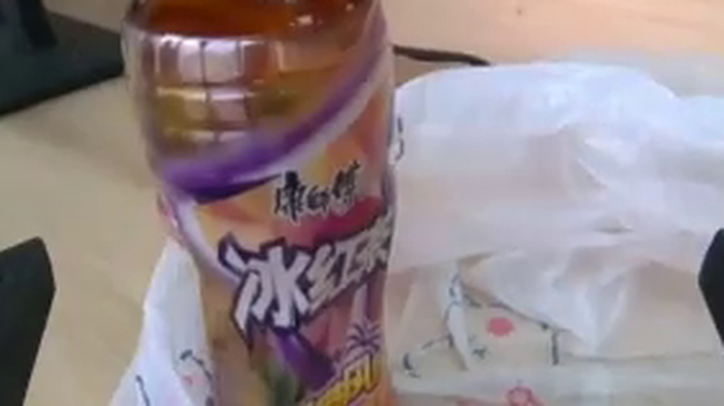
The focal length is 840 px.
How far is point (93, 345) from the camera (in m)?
0.410
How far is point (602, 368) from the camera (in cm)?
34.7
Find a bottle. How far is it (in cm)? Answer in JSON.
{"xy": [255, 37], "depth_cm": 17.5}
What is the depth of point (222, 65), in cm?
17.8
